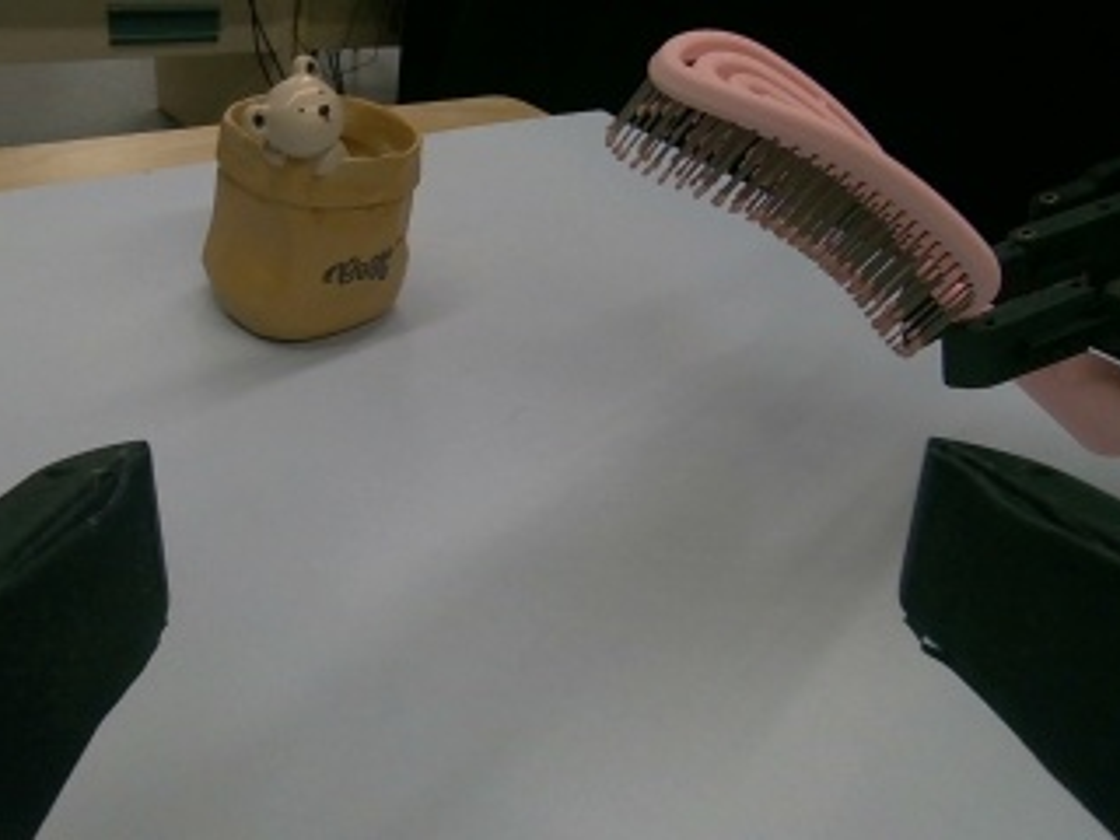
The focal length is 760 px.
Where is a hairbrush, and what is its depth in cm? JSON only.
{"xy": [733, 127], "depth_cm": 21.1}
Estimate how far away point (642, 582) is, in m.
0.25
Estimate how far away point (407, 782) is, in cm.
18.5
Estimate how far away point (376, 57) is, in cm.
202.4
